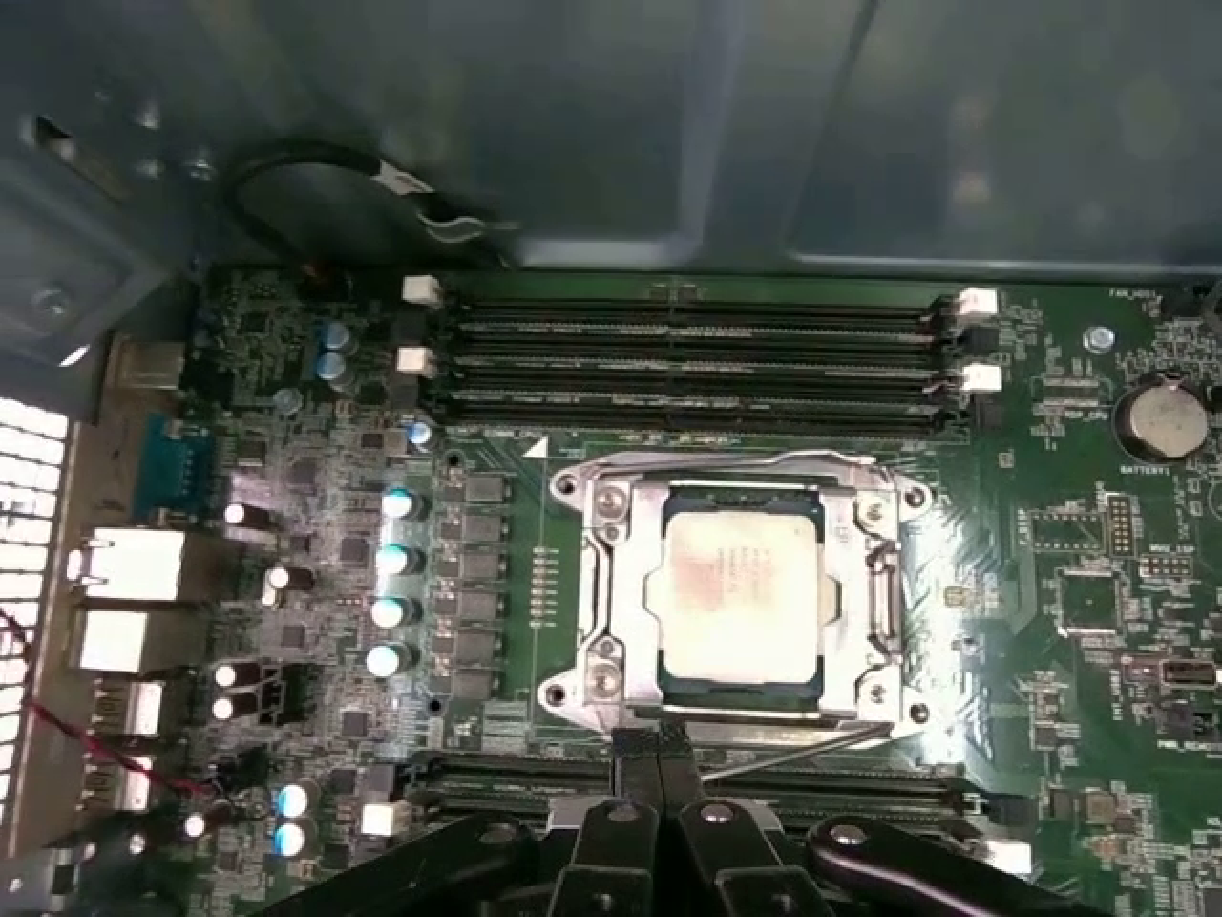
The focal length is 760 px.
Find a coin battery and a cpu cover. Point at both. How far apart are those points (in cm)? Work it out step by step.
Coin battery: pixel (1163, 419), depth: about 19.9 cm
Cpu cover: pixel (869, 575), depth: about 19.5 cm
Offset across the image: about 9.0 cm
Depth offset = 19.9 - 19.5 = 0.4 cm
Total distance = sqrt(offset across the image^2 + depth offset^2) = sqrt(9.0^2 + 0.4^2) = 9.0 cm
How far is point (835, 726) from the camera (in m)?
0.192
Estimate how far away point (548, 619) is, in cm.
20.2
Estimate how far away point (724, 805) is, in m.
0.115
